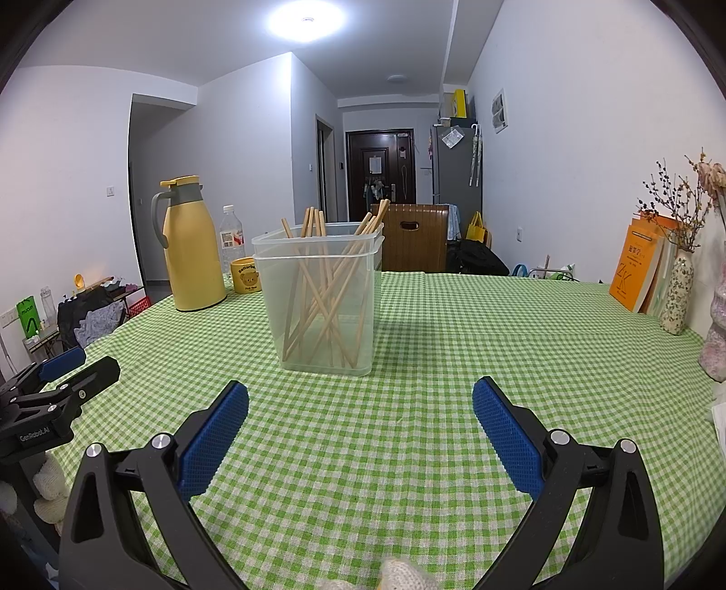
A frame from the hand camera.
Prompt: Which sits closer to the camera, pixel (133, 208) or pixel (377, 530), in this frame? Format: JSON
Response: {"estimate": "pixel (377, 530)"}

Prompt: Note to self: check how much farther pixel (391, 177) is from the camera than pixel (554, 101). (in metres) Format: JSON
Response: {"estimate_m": 3.625}

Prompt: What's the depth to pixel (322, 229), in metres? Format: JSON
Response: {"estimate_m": 0.413}

